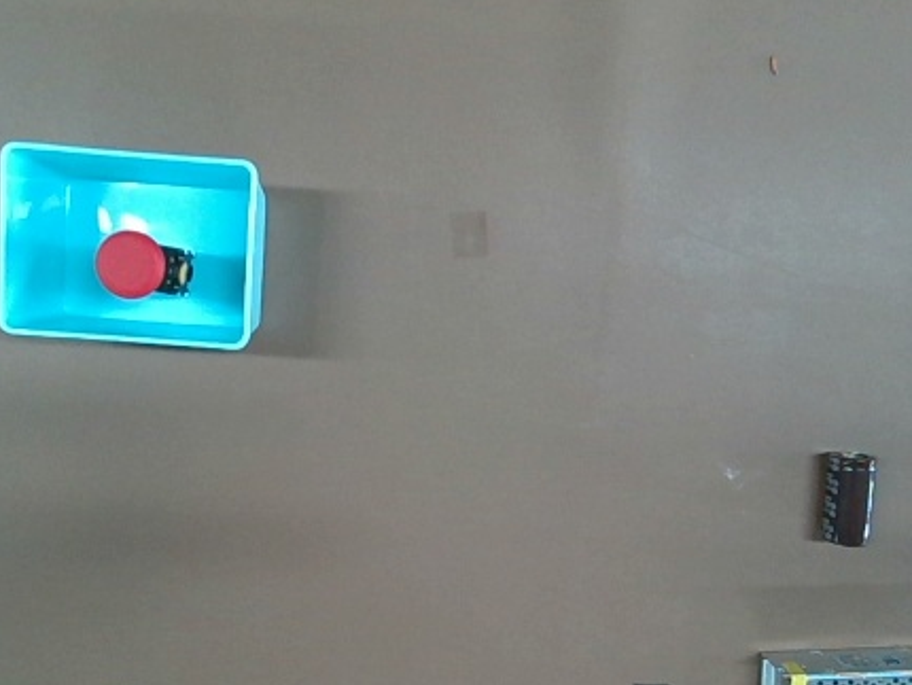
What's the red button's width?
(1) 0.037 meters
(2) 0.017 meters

1

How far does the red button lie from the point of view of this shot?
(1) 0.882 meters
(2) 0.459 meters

2

